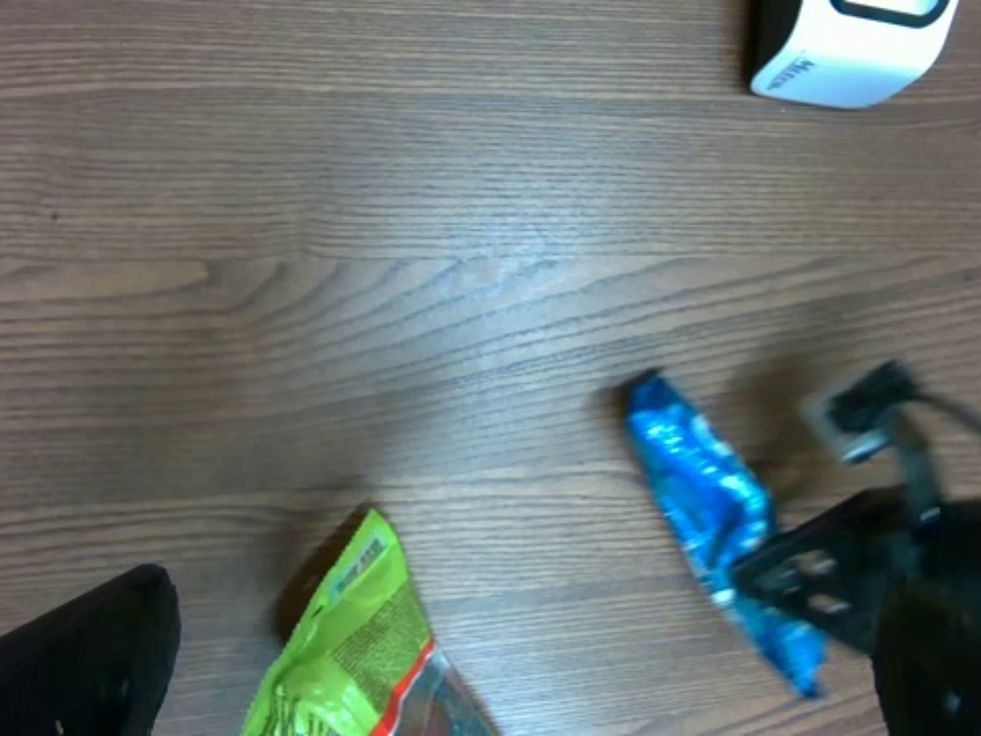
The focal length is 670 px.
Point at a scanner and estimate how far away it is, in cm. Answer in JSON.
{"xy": [851, 41], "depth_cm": 34.3}
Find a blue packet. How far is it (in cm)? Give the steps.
Position in the image: (720, 522)
Endpoints: (644, 374), (819, 691)
Size in the image = sqrt((819 - 644)^2 + (691 - 374)^2) = 362 px
True size: about 19.3 cm
Depth = focal length * true size / size in the image = 670 * 19.3 / 362 = 35.7 cm
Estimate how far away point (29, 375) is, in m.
0.32
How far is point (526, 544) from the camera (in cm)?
38.5
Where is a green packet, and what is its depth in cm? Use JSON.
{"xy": [362, 657], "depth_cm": 31.3}
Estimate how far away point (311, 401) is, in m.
0.35
